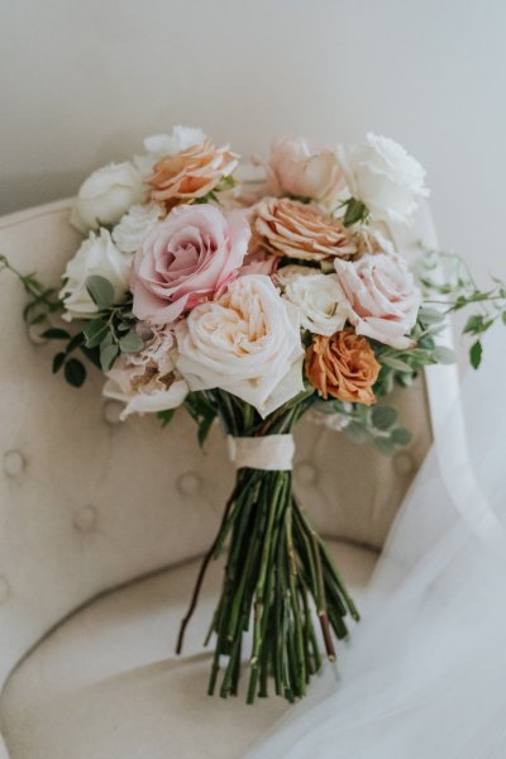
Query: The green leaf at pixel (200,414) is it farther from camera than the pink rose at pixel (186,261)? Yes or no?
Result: Yes.
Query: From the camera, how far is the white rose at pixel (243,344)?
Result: 84.4 cm from the camera.
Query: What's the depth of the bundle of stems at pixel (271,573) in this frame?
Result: I'd say 96.8 cm.
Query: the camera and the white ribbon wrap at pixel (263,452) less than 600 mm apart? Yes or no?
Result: No.
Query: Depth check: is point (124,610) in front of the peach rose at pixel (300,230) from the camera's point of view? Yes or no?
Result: No.
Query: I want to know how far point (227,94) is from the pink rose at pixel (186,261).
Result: That's roughly 30.7 cm.
